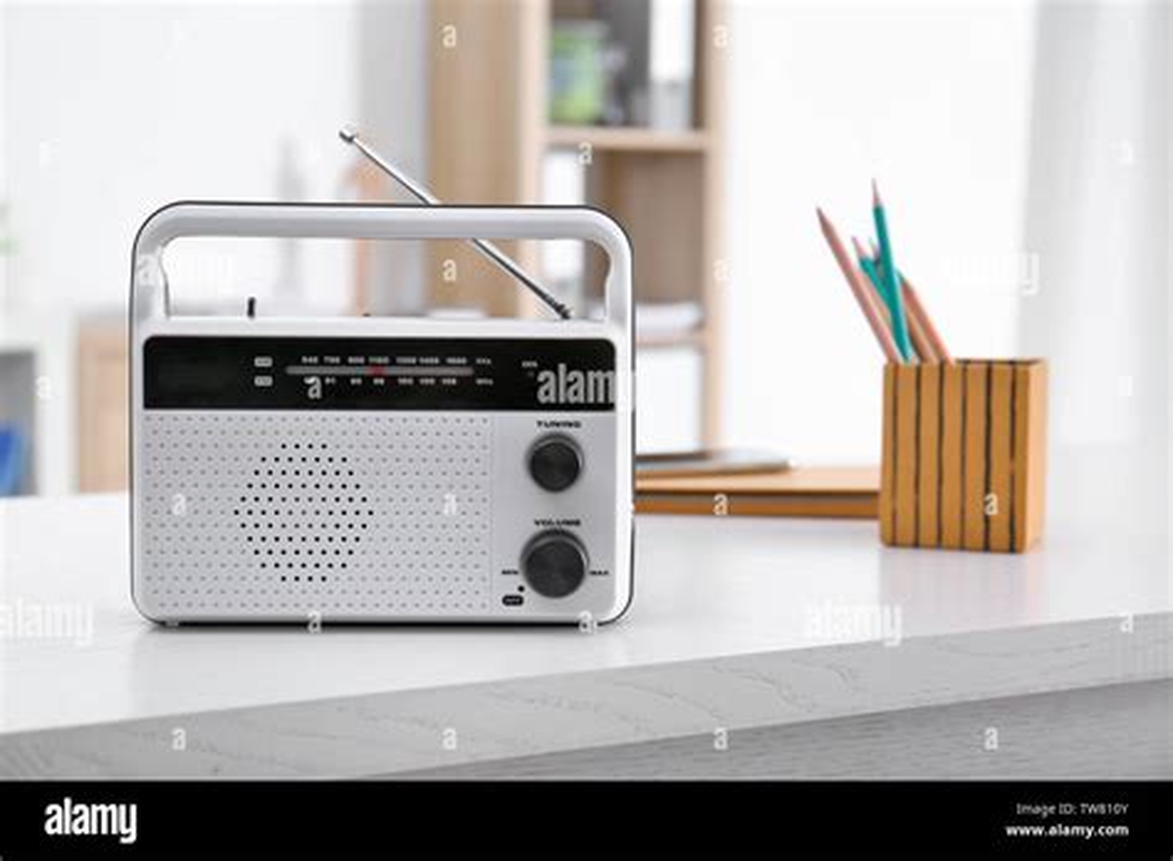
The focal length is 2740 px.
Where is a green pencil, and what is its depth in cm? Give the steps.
Pixel: (889, 278)
Endpoints: (872, 181), (906, 359)
Size in the image = sqrt((906 - 872)^2 + (359 - 181)^2) = 181 px
Actual size: about 9.7 cm
Distance = focal length * actual size / size in the image = 2740 * 9.7 / 181 = 146.8 cm
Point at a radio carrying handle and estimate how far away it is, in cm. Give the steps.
Pixel: (374, 228)
Endpoints: (137, 238), (622, 238)
Size in the image = 622 - 137 = 485 px
Actual size: about 21.6 cm
Distance = focal length * actual size / size in the image = 2740 * 21.6 / 485 = 122.0 cm
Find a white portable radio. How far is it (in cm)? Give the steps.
Pixel: (379, 441)
Endpoints: (132, 436), (632, 451)
Size in the image = sqrt((632 - 132)^2 + (451 - 436)^2) = 500 px
Actual size: about 21.9 cm
Distance = focal length * actual size / size in the image = 2740 * 21.9 / 500 = 120.0 cm
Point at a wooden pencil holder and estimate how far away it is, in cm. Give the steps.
Pixel: (963, 454)
Endpoints: (951, 548), (976, 362)
Size in the image = sqrt((976 - 951)^2 + (548 - 362)^2) = 188 px
Actual size: about 9.6 cm
Distance = focal length * actual size / size in the image = 2740 * 9.6 / 188 = 139.9 cm
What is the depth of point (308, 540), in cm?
119.6
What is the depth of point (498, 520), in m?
1.20
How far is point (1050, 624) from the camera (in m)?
1.20
